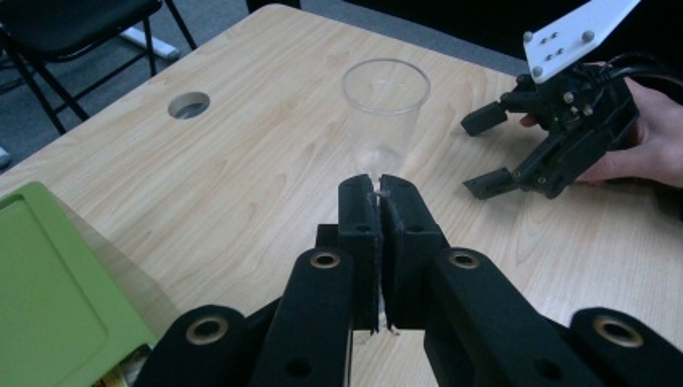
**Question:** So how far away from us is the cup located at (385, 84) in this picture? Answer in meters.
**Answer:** 0.309

